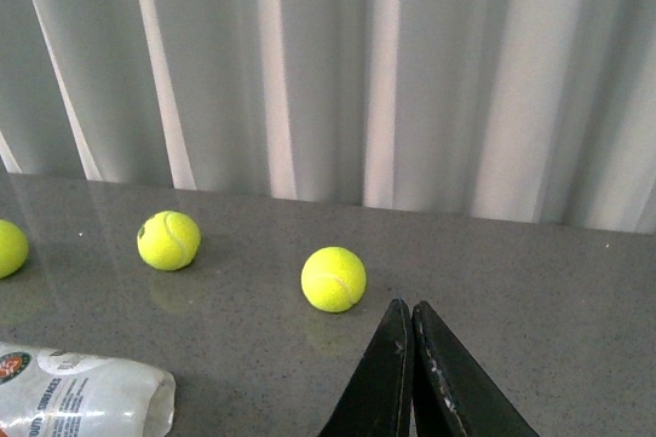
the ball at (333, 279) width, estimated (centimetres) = 7
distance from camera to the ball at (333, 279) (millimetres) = 483
